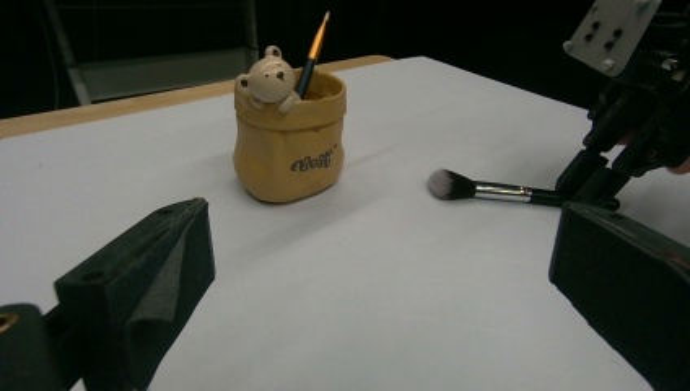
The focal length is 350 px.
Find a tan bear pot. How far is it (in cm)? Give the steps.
Position in the image: (288, 155)
Endpoints: (238, 136), (340, 136)
Size in the image = 340 - 238 = 102 px
True size ≈ 7.2 cm
Depth = focal length * true size / size in the image = 350 * 7.2 / 102 = 24.7 cm
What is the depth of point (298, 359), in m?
0.166
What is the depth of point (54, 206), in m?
0.240
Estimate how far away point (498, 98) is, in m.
0.493
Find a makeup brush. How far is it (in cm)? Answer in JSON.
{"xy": [451, 186], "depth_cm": 27.8}
